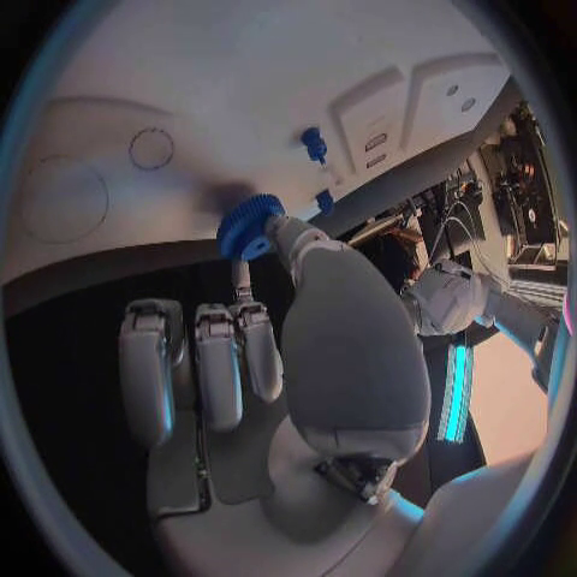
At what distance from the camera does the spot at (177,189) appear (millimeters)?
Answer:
88mm
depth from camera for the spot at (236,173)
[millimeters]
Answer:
106mm
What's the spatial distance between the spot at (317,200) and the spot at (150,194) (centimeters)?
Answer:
18.5cm
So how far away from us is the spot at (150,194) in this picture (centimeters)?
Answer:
7.6cm
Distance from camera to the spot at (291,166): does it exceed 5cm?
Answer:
yes
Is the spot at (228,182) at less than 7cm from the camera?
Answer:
no
